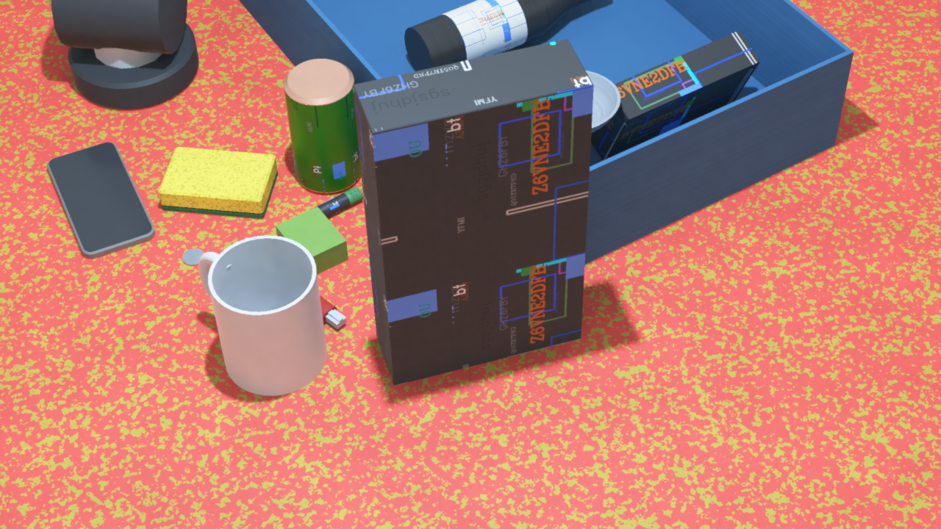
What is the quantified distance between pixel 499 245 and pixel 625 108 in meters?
0.27

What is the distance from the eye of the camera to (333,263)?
147.5cm

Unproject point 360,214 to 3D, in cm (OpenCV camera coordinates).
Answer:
(-10.6, -4.8, 152.5)

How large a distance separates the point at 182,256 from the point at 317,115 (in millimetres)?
186

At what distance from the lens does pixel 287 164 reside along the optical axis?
1.58 metres

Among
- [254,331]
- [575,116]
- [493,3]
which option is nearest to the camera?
[575,116]

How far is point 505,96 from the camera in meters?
1.19

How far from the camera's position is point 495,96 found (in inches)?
46.73

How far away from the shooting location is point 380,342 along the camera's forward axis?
1.40m

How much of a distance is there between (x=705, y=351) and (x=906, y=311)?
0.19 meters

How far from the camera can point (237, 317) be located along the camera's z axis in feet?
4.28

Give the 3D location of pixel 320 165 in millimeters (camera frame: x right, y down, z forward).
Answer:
(-144, -95, 1514)

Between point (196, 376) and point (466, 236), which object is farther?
point (196, 376)

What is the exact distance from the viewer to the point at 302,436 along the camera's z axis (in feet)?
4.41

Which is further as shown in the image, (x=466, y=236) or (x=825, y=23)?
(x=825, y=23)

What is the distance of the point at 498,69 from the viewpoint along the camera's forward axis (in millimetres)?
1209

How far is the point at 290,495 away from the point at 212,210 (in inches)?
13.57
